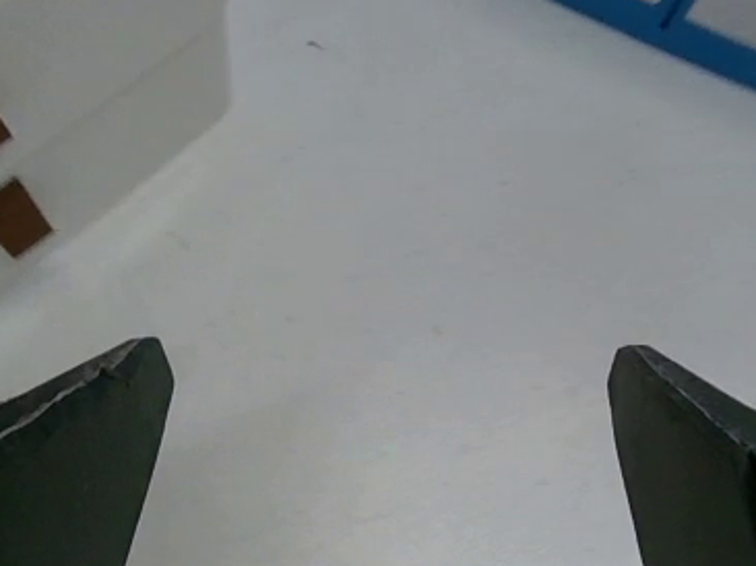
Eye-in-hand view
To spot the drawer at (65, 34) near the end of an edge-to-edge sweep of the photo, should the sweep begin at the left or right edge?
Right.

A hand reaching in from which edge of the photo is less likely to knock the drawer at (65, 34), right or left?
Right.

